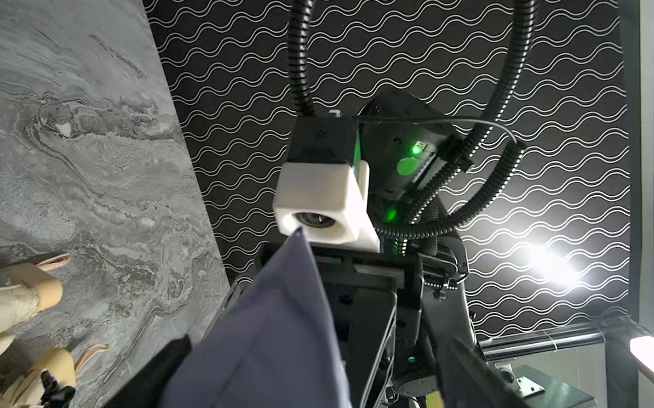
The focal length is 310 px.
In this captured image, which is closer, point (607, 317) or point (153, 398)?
point (153, 398)

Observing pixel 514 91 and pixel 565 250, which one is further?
pixel 565 250

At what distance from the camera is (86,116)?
41.4 centimetres

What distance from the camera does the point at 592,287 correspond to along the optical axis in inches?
29.35

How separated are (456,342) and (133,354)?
19.07 inches

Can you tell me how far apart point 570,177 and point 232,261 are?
2.631ft

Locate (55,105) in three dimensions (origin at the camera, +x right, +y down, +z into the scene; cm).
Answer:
(-34.2, -11.6, 37.0)

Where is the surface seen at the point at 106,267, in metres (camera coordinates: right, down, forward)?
(-0.297, 0.079, 0.411)

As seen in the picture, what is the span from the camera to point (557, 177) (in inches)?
27.10

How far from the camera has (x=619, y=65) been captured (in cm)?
63.0

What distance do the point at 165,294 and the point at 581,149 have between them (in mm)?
869

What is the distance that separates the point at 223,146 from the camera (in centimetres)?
72.2

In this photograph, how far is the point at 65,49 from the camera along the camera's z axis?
0.396 metres

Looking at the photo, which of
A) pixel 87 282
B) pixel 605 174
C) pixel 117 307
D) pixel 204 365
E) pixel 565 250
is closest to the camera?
pixel 204 365

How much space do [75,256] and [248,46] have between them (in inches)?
20.00

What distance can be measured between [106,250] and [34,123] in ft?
0.551

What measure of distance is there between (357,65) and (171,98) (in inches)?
16.16

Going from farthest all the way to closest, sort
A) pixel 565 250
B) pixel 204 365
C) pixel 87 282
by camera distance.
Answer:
pixel 565 250, pixel 87 282, pixel 204 365

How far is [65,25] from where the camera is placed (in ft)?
1.317

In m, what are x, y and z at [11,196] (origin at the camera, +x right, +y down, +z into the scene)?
(-0.324, -0.007, 0.305)

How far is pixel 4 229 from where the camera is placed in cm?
29.6

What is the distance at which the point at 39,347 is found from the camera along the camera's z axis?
1.029 ft
